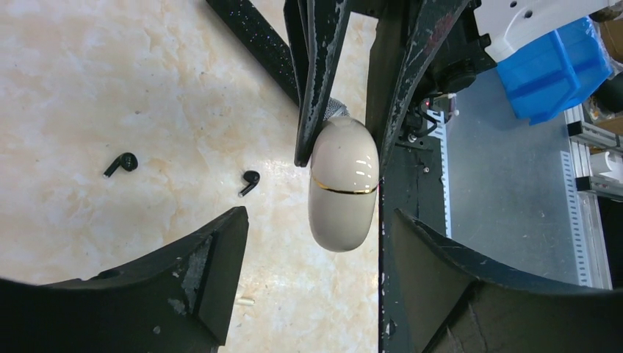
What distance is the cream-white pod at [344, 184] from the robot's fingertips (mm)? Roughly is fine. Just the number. 56
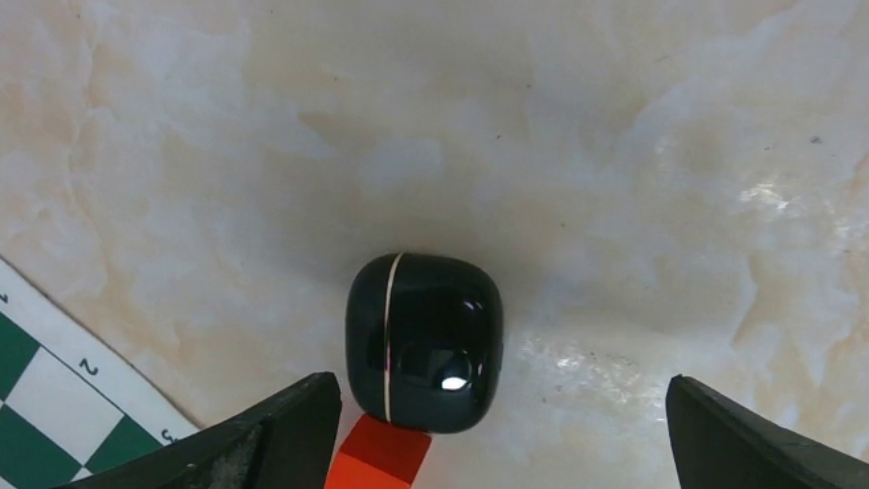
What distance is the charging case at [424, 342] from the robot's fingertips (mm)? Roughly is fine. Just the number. 24
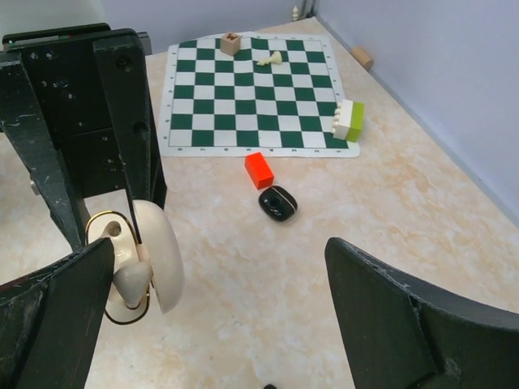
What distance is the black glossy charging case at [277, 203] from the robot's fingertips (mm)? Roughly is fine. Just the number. 356
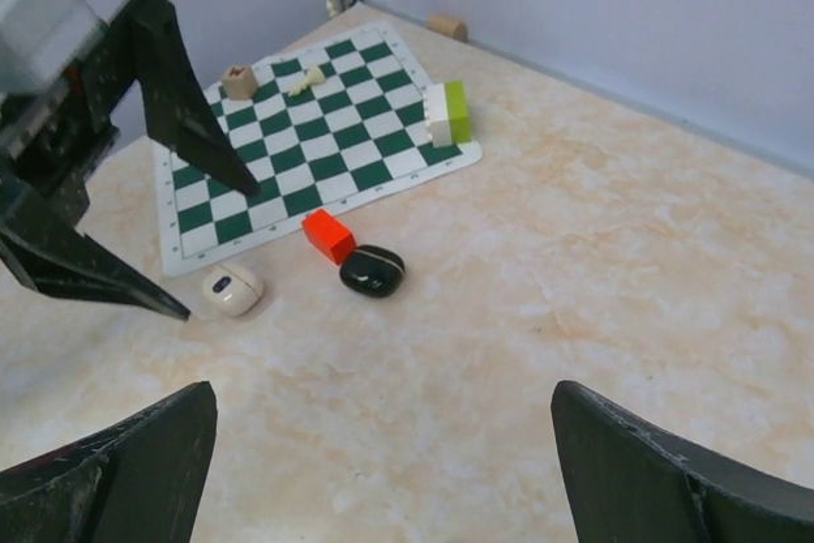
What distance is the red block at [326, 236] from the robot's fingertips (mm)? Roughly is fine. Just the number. 370
